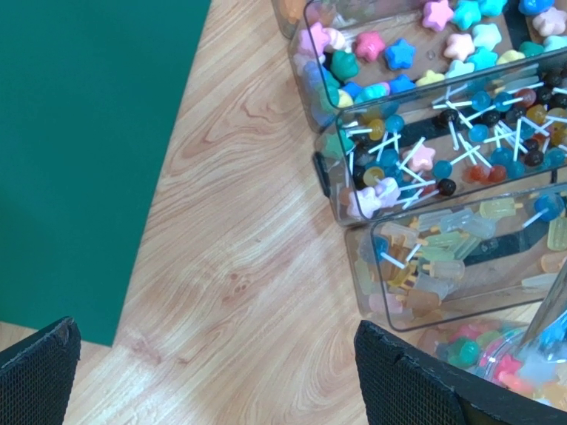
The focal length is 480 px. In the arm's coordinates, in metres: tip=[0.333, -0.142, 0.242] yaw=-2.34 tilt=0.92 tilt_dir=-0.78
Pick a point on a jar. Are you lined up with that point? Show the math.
Jar: pixel (517, 362)
Spot straight below the gripper: (211, 307)
Gap right in the picture ≈ 0.188 m
Gap up in the picture ≈ -0.030 m
Picture right, in the arm's axes = (cos(yaw), sin(yaw)) = (cos(-2.34), sin(-2.34)) = (-0.696, -0.718)
Picture up, in the arm's axes = (-sin(yaw), cos(yaw)) = (0.718, -0.696)
Move = gap right × picture right + gap up × picture up = 0.188 × (-0.696, -0.718) + (-0.030) × (0.718, -0.696) = (-0.152, -0.114) m
New position = tip + move = (0.333, -0.142) + (-0.152, -0.114) = (0.181, -0.256) m
Length of the move = √((-0.152)² + (-0.114)²) = 0.190 m
Lined up (within 0.02 m)? 0.190 ≥ 0.02, so no
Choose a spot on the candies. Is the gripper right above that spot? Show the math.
Candies: pixel (450, 133)
Spot straight below the gripper: (211, 307)
Gap right in the picture ≈ 0.190 m
Gap up in the picture ≈ 0.140 m
Picture right, in the arm's axes = (cos(yaw), sin(yaw)) = (cos(-2.34), sin(-2.34)) = (-0.696, -0.718)
Picture up, in the arm's axes = (-sin(yaw), cos(yaw)) = (0.718, -0.696)
Move = gap right × picture right + gap up × picture up = 0.190 × (-0.696, -0.718) + 0.140 × (0.718, -0.696) = (-0.032, -0.234) m
New position = tip + move = (0.333, -0.142) + (-0.032, -0.234) = (0.301, -0.376) m
Length of the move = √((-0.032)² + (-0.234)²) = 0.236 m
Lined up (within 0.02 m)? 0.236 ≥ 0.02, so no
